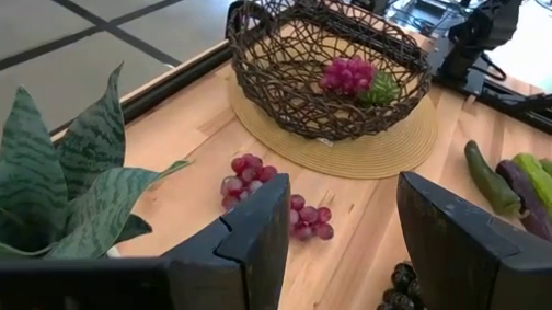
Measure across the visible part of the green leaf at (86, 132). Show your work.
Physical size ≈ 3.9 cm
Opposite edges: (65, 133), (124, 131)
Apparent size = √((124 - 65)² + (133 - 131)²) = 59 px
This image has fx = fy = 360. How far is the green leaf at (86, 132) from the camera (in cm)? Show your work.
Depth = focal length × physical size / apparent size = 360 × 3.9 / 59 = 23.8 cm
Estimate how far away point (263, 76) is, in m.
0.43
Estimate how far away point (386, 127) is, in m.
0.51
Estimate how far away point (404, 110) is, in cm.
48.4
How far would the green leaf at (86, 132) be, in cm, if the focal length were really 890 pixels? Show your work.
Depth = focal length × physical size / apparent size = 890 × 3.9 / 59 = 58.8 cm
